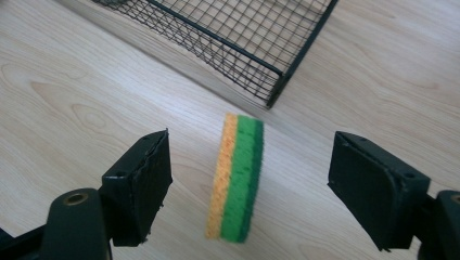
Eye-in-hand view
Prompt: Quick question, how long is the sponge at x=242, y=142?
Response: 82 mm

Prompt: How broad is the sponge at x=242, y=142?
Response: 29 mm

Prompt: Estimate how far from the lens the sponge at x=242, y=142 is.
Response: 161 mm

